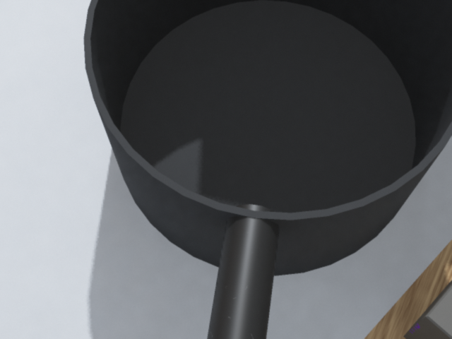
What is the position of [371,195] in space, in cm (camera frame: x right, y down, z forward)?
(5.8, 1.0, 32.2)

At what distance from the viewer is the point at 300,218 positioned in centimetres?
31.8

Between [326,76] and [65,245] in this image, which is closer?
[65,245]

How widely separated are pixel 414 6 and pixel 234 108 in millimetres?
108

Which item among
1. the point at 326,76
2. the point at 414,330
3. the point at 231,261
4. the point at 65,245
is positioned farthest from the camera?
the point at 326,76

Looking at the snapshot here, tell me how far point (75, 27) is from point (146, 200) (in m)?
0.138

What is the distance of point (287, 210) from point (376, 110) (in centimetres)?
7.6

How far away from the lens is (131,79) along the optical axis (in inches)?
17.47

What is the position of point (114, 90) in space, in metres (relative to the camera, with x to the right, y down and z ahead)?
(-0.057, -0.041, 0.412)

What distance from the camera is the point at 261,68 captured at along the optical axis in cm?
44.8

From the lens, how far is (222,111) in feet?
1.435

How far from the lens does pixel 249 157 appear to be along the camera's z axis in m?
0.427

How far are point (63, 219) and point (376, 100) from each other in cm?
18.0

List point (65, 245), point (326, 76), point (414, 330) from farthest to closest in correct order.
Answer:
point (326, 76)
point (65, 245)
point (414, 330)

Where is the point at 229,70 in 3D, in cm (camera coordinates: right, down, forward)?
(0.2, -5.5, 44.7)

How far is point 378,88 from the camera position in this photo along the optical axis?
443 millimetres

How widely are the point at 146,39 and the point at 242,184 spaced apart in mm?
96

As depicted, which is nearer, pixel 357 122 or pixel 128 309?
pixel 128 309

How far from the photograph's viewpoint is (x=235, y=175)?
423 millimetres

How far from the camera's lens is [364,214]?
33.6 centimetres

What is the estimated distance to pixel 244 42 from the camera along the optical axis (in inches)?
17.87

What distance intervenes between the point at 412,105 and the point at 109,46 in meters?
0.166
